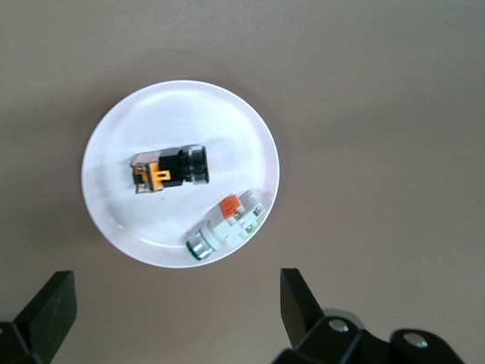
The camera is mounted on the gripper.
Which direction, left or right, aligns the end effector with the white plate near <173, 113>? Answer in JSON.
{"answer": "left"}

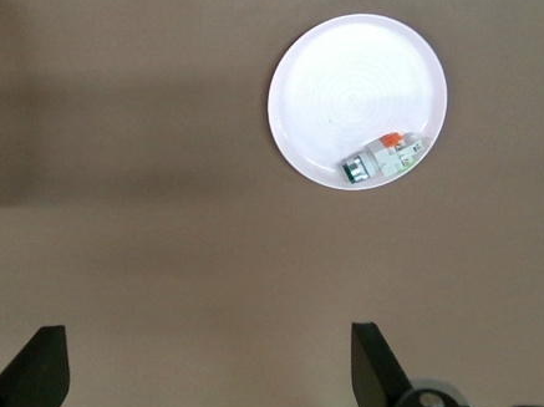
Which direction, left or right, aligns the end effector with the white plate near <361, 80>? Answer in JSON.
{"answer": "right"}

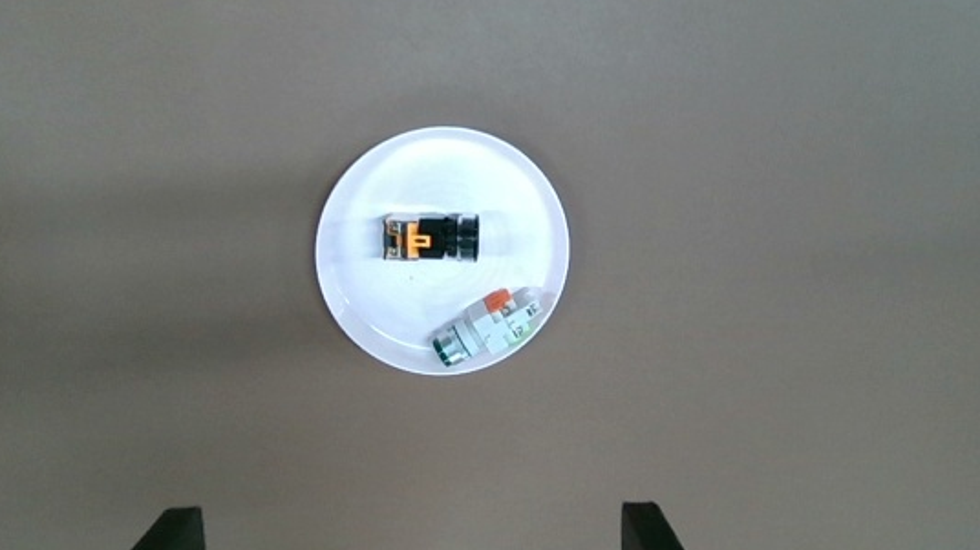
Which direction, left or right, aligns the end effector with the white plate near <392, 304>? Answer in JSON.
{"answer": "left"}

